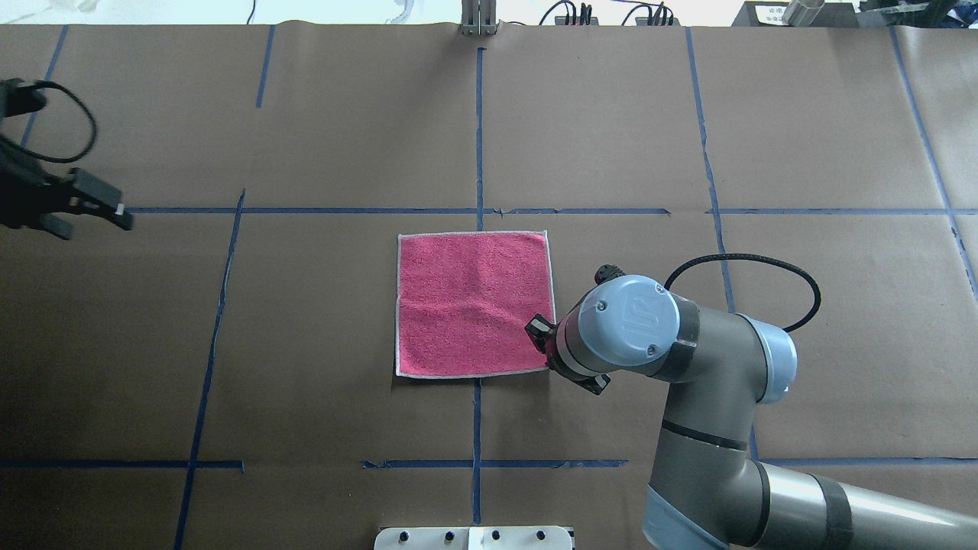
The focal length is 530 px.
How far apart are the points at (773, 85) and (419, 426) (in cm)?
87.5
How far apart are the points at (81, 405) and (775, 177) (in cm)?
115.5
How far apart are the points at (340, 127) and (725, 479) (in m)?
0.812
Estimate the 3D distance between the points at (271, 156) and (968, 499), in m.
1.184
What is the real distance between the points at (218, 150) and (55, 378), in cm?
43.1
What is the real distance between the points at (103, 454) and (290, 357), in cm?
28.3
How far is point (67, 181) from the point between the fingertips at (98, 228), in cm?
11.8
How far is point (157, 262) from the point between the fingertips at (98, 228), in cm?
17.6
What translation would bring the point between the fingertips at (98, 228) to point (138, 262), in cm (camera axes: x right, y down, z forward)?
-5.9, 4.1, 16.7
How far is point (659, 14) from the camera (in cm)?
111.6
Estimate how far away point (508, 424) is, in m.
0.776
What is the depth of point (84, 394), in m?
0.788
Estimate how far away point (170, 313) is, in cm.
82.6
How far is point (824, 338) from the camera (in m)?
0.824
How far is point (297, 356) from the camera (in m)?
0.808
